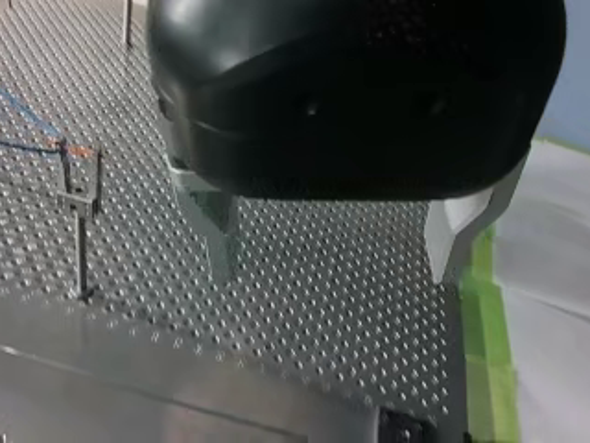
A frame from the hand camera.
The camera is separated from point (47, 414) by 0.425 m.
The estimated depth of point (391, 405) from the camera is 0.507 m.
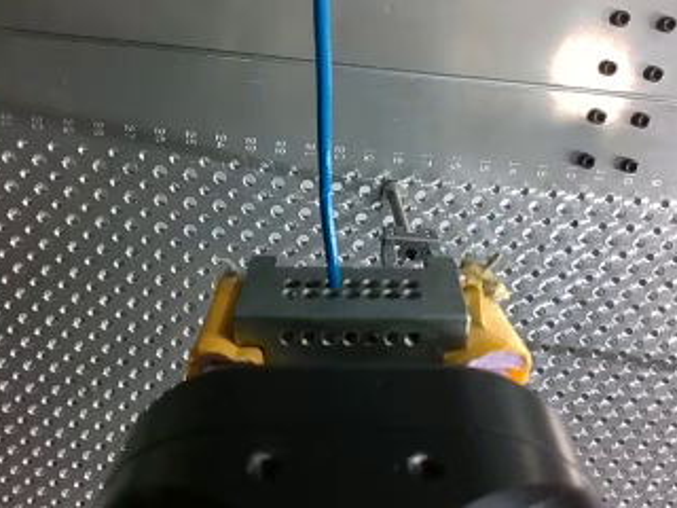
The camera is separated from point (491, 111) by 0.421 m.
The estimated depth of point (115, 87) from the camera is 0.417 m.
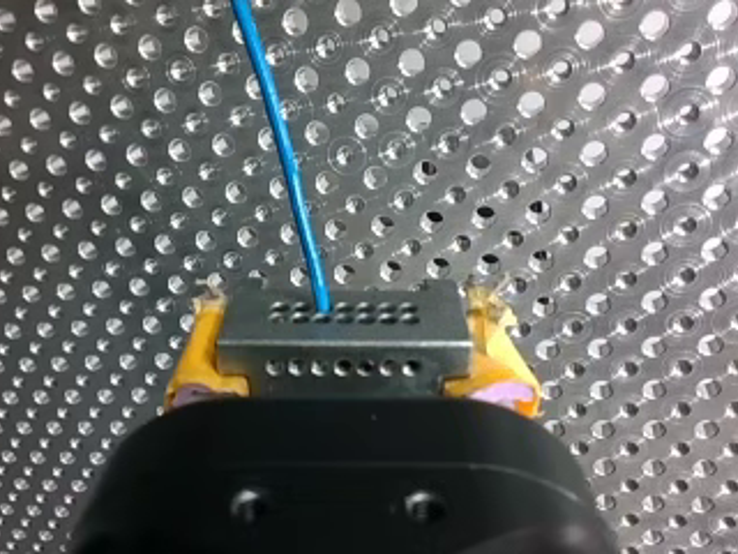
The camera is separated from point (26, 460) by 0.390 m.
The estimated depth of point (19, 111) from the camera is 0.291 m.
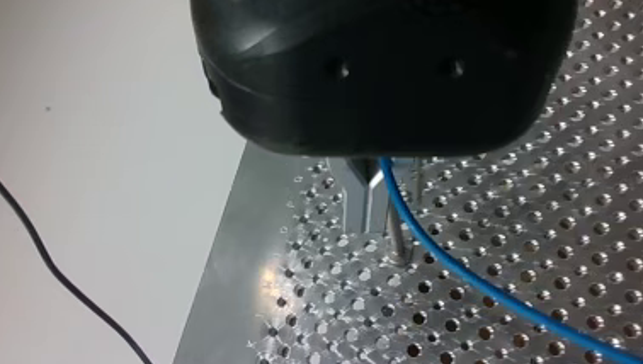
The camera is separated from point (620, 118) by 0.354 m.
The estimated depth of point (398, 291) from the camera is 0.334 m.
